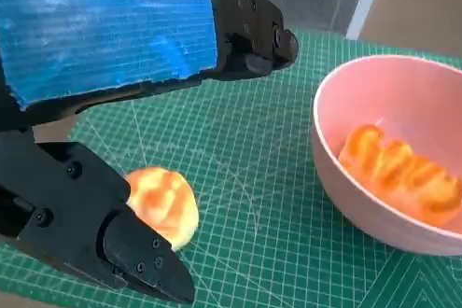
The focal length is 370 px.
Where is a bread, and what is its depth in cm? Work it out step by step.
Position in the image: (162, 198)
Edges: (134, 171), (194, 231)
Size in the image = sqrt((194 - 134)**2 + (231 - 171)**2) = 85 px
Physical size ~ 7.1 cm
Depth = focal length * physical size / size in the image = 370 * 7.1 / 85 = 30.9 cm
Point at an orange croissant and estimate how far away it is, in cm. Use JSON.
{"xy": [408, 181], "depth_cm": 29.3}
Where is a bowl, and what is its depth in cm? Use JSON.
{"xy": [455, 120], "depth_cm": 34.8}
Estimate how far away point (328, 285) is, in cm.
30.1
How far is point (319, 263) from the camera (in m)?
0.31
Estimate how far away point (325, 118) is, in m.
0.33
